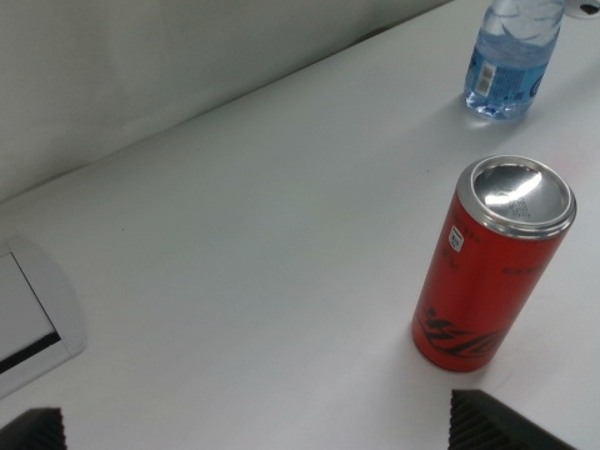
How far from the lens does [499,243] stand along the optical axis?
27.1 centimetres

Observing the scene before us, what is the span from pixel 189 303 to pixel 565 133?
0.347 meters

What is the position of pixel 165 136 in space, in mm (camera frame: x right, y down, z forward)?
(-119, -78, 500)

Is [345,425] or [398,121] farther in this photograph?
[398,121]

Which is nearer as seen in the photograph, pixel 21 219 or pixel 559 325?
pixel 559 325

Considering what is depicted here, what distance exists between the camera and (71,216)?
44.9 cm

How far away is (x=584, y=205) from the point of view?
0.451 metres

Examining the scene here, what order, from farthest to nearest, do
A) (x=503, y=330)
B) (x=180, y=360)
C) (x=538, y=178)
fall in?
(x=180, y=360)
(x=503, y=330)
(x=538, y=178)

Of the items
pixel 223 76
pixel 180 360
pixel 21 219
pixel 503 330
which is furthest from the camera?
pixel 223 76

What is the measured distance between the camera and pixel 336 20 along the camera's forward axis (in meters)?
0.559

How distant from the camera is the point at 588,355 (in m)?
0.378

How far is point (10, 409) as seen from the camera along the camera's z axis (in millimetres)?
366

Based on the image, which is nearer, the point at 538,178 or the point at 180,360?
the point at 538,178

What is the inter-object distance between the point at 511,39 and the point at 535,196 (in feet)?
0.772

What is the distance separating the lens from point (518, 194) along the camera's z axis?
27.7 centimetres

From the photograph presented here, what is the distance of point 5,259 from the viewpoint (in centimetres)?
42.4

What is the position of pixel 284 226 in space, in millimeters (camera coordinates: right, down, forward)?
(-12, 1, 449)

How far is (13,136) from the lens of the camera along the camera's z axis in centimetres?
40.5

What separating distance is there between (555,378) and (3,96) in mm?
407

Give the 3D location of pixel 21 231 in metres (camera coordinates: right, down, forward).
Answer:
(-0.218, 0.005, 0.437)

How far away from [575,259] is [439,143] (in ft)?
0.477

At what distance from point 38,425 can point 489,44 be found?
465mm

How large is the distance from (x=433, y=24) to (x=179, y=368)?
43.5 centimetres
